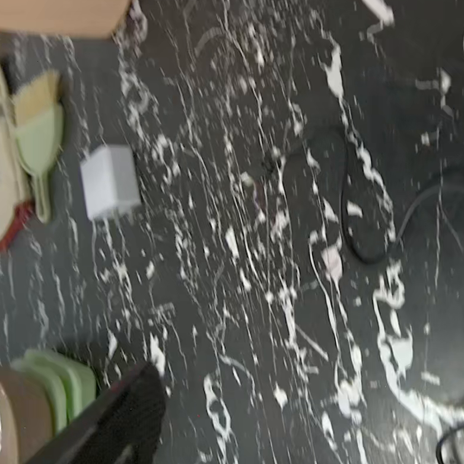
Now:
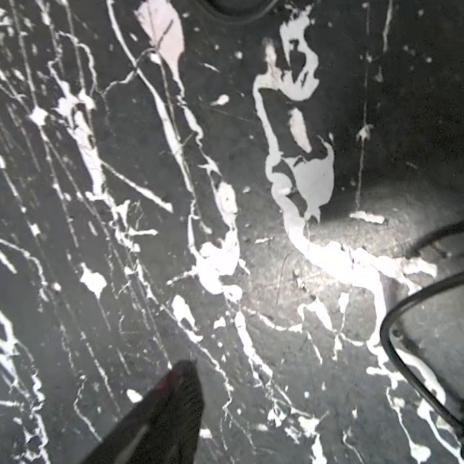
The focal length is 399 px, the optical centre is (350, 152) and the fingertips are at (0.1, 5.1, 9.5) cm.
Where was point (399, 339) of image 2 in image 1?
[452, 462]
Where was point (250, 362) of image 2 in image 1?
out of view
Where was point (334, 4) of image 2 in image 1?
[411, 263]
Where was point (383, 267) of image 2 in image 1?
[440, 413]
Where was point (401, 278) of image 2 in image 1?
[451, 421]
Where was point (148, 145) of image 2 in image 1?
[320, 320]
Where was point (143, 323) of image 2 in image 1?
[304, 430]
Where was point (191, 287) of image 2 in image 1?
[333, 409]
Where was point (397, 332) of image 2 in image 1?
[450, 454]
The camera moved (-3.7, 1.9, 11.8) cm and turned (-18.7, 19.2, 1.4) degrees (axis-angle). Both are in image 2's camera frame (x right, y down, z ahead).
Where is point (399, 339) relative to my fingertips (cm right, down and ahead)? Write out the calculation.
Same point in image 1: (452, 462)
Lens distortion: small
With the camera's turn undone = (452, 462) rotated by (18.7, -19.2, -1.4) degrees = (314, 285)
Shift in x = 314 - 399 = -85 px
Pixels from centre = 314 - 350 = -36 px
Depth = (focal length · move right - pixels from centre · move ahead) / shift = (399 · (-3.7) - (-36) · 11.8) / (-85) = (-1476.3 - (-424.8)) / (-85) = -1051.5 / (-85) = 12.4 cm
Right of the camera ≈ 1.5 cm
Down from the camera ≈ 5.5 cm
From the fingertips = (right, down, depth) - fingertips = (1.5, 5.5, 12.4) - (0.1, 5.1, 9.5) = (1.4, 0.4, 2.9) cm
Would closing now pinch that exact spot? no
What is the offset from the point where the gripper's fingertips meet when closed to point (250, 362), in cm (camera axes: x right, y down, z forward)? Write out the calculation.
Same point in image 1: out of view, so can't triangulate
Depth ≈ 14.4 cm
Right of the camera ≈ -3.6 cm
Down from the camera ≈ 7.1 cm
From the fingertips = (right, down, depth) - fingertips = (-3.6, 7.1, 14.4) - (0.1, 5.1, 9.5) = (-3.7, 2.0, 4.9) cm
Would closing now pinch that exact spot? no
